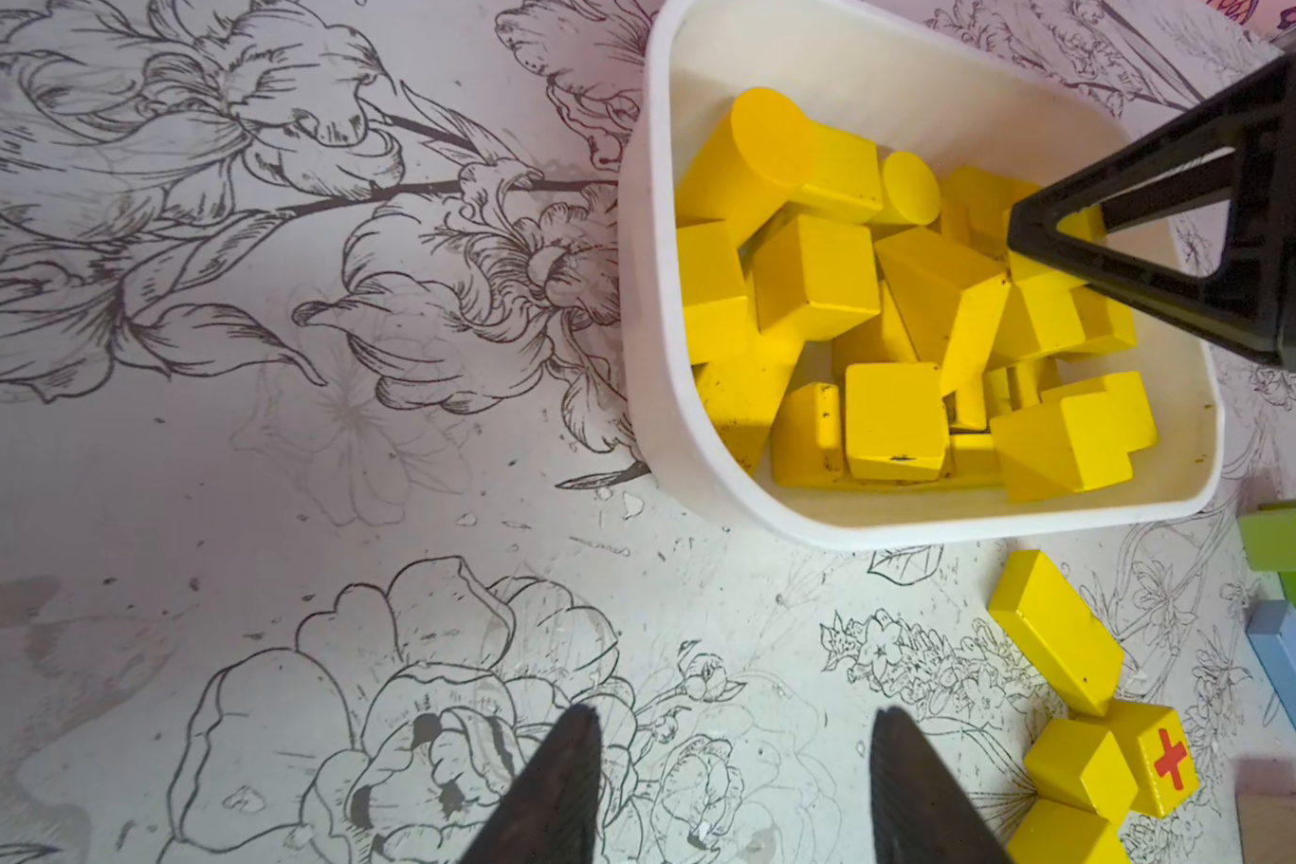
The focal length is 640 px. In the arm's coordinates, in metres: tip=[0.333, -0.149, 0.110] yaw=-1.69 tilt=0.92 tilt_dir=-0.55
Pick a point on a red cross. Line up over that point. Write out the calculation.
Red cross: pixel (1163, 763)
Where the gripper would land: (566, 689)
Error right in the image ≈ 0.225 m
Error up in the image ≈ -0.032 m
Image right, in the arm's axes = (cos(yaw), sin(yaw)) = (cos(-1.69), sin(-1.69)) = (-0.119, -0.993)
Image up, in the arm's axes = (-sin(yaw), cos(yaw)) = (0.993, -0.119)
Move = error right · image right + error up · image up = 0.225 · (-0.119, -0.993) + (-0.032) · (0.993, -0.119) = (-0.059, -0.220) m
Goal = tip + move = (0.333, -0.149) + (-0.059, -0.220) = (0.274, -0.369) m
Length of the move = √((-0.059)² + (-0.220)²) = 0.228 m
Already lined up (within 0.02 m)? 0.228 ≥ 0.02, so no
